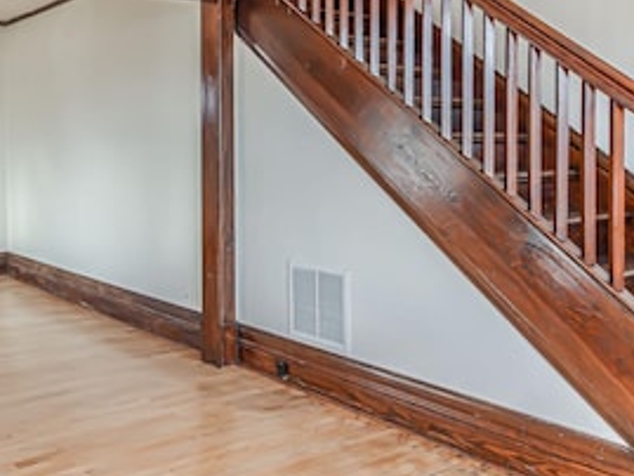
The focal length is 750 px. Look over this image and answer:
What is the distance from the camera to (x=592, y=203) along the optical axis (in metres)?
2.77

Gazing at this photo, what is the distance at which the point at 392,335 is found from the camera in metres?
3.53

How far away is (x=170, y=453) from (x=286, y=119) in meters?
1.75

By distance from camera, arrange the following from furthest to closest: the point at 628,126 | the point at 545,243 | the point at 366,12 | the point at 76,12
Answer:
the point at 76,12 → the point at 366,12 → the point at 628,126 → the point at 545,243

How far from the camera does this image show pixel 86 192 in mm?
5424

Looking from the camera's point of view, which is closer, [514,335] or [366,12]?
[514,335]

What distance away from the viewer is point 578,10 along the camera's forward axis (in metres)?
3.54

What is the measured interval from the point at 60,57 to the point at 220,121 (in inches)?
92.1

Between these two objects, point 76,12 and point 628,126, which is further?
point 76,12

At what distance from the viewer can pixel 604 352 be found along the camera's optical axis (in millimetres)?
2806

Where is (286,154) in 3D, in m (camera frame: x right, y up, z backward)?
(-0.17, 0.44, -3.90)

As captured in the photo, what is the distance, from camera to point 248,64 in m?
3.99

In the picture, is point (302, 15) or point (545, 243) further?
point (302, 15)

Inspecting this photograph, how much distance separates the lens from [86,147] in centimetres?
541

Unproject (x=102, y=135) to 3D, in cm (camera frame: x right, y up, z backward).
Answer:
(-156, 74, -522)

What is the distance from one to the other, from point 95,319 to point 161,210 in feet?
3.20

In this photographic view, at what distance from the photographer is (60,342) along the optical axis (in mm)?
4482

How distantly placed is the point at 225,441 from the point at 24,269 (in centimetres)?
380

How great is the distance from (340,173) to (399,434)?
118cm

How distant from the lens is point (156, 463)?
2917 mm

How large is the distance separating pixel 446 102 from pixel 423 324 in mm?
951

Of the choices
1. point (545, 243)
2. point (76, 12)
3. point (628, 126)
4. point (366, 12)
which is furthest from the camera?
point (76, 12)

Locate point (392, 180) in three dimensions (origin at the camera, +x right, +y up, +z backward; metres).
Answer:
(0.30, 0.26, -3.34)
